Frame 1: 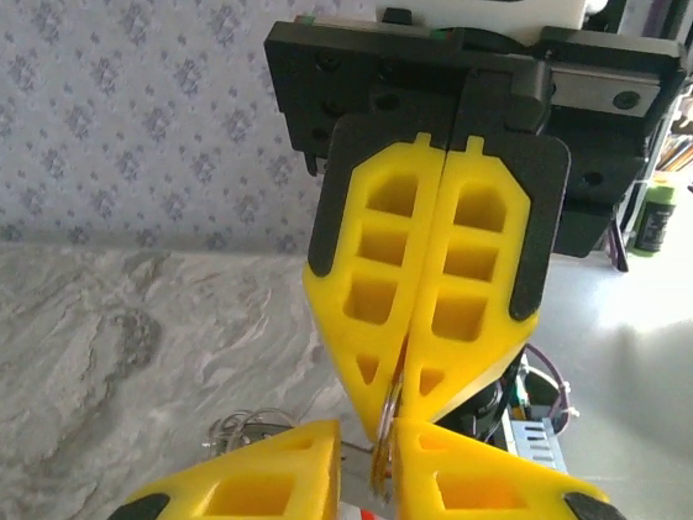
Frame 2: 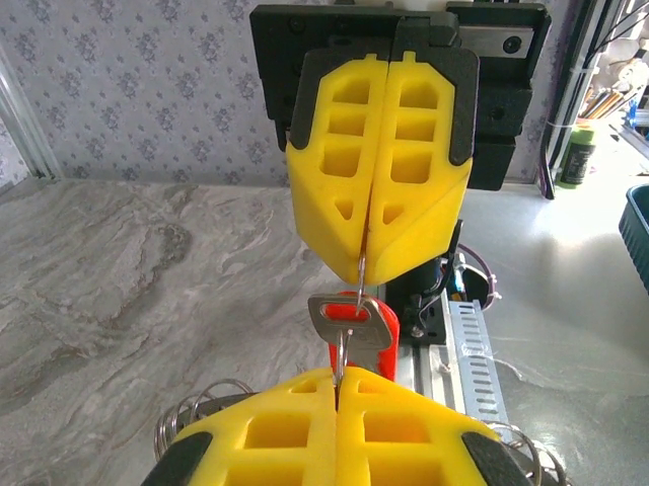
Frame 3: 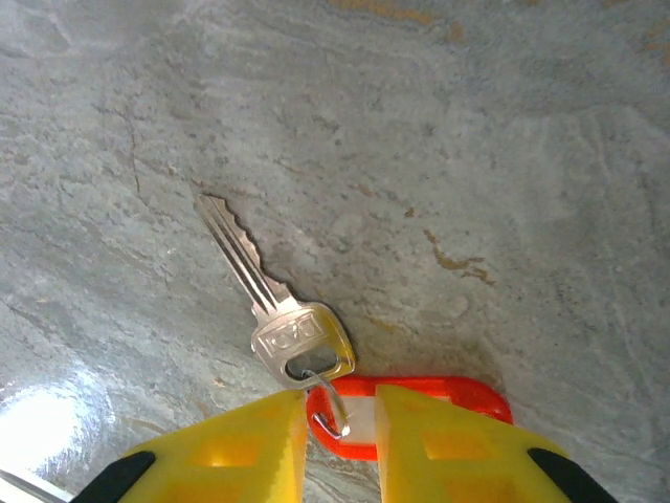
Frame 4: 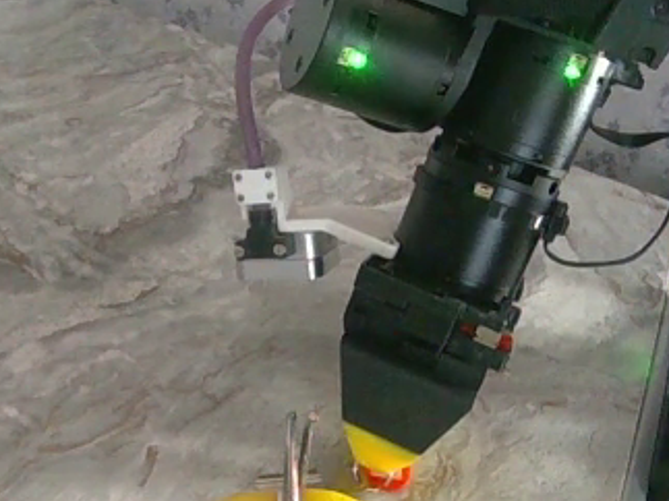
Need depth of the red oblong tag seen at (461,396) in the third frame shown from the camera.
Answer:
That's 8.5 centimeters.
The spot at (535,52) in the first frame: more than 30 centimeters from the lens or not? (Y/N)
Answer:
N
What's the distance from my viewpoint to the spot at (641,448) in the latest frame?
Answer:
The depth is 44.0 centimeters.
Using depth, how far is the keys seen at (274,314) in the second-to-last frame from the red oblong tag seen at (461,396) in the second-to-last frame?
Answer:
That's roughly 4.5 centimeters.
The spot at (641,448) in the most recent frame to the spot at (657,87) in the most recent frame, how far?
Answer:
Close to 39.8 centimeters.
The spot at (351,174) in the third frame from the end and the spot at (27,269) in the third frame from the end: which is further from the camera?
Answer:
My answer is the spot at (27,269) in the third frame from the end.
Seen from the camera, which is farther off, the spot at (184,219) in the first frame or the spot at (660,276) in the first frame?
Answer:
The spot at (184,219) in the first frame, by depth.
